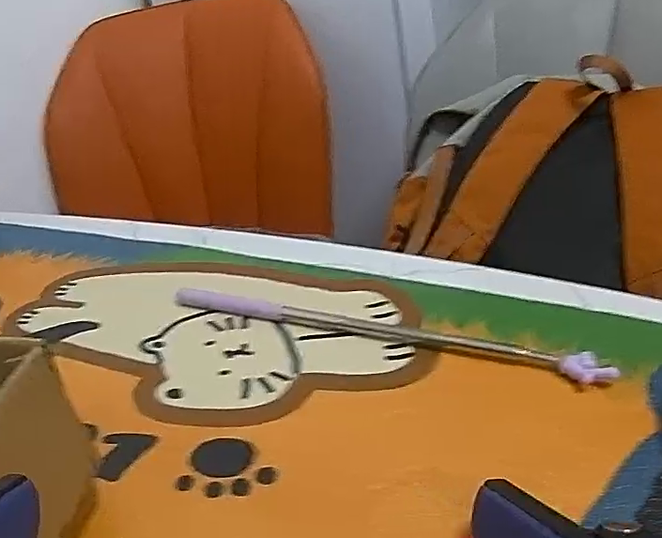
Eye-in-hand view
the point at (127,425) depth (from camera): 40 cm
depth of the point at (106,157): 111 cm
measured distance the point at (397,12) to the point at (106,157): 53 cm
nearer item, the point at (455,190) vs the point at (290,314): the point at (290,314)
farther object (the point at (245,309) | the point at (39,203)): the point at (39,203)
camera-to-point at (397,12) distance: 105 cm
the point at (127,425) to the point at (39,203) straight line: 82 cm
